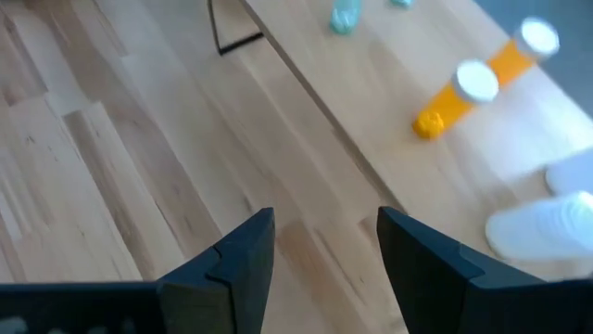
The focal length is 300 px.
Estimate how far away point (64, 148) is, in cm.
33.7
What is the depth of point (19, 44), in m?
0.373
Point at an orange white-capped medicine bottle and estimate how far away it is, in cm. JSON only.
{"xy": [470, 89], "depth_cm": 17.7}
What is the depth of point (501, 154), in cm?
23.6
